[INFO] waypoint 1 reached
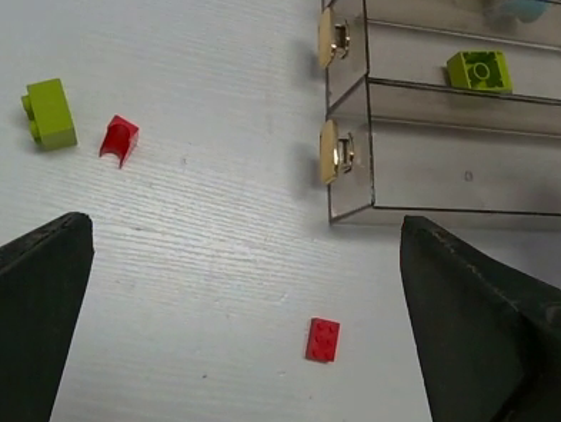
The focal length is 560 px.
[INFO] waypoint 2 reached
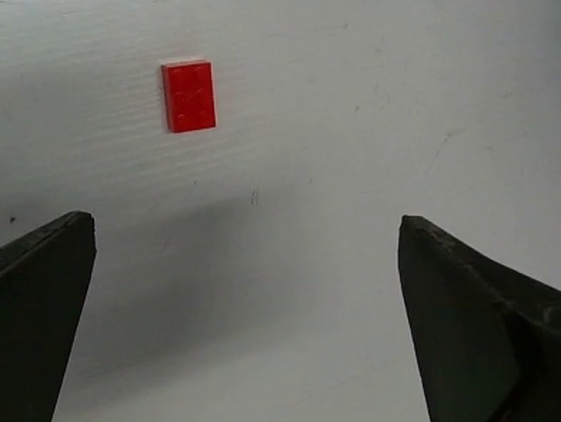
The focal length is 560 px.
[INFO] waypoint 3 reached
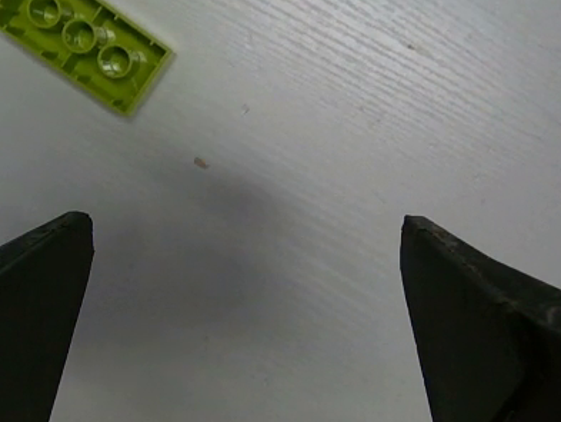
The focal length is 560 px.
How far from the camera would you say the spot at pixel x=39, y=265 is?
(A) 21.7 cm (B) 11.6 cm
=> B
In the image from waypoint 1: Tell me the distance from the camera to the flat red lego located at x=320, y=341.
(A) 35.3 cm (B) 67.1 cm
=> A
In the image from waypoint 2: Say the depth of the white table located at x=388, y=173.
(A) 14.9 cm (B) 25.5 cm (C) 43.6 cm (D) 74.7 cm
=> B
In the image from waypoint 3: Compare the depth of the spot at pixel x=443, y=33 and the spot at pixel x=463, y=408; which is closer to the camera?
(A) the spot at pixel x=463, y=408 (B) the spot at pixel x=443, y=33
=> A
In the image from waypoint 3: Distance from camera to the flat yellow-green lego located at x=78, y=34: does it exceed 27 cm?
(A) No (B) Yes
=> A
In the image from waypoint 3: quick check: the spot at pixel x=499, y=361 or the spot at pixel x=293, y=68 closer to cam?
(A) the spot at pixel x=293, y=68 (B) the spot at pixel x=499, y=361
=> B
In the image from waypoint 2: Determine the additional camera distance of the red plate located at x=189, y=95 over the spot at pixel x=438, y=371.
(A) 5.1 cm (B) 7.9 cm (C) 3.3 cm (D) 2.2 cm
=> B
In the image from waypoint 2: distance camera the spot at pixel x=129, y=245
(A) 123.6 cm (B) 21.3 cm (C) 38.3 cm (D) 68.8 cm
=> B
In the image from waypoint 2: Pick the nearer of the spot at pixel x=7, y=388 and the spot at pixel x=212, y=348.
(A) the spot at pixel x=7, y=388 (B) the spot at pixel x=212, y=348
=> A
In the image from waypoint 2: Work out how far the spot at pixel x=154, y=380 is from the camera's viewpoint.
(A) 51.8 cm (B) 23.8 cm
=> B
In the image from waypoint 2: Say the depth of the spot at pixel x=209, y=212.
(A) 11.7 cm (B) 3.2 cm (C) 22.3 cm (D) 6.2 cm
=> C
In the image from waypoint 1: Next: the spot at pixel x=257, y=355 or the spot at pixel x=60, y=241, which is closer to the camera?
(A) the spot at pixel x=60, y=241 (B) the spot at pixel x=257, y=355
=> A
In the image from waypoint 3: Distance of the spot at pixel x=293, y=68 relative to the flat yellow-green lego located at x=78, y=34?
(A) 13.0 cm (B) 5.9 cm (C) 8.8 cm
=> C
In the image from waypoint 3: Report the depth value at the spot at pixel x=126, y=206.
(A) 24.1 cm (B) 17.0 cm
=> A
